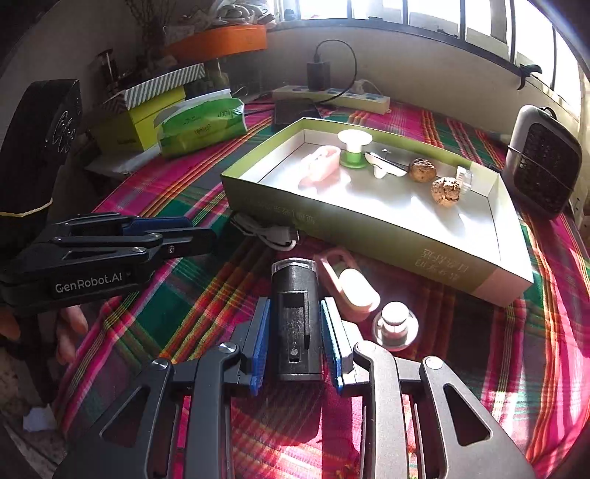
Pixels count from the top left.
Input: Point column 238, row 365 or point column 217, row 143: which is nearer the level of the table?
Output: point column 217, row 143
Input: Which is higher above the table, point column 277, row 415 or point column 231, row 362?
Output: point column 231, row 362
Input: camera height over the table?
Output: 12.6 cm
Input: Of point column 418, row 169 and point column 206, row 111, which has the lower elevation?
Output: point column 418, row 169
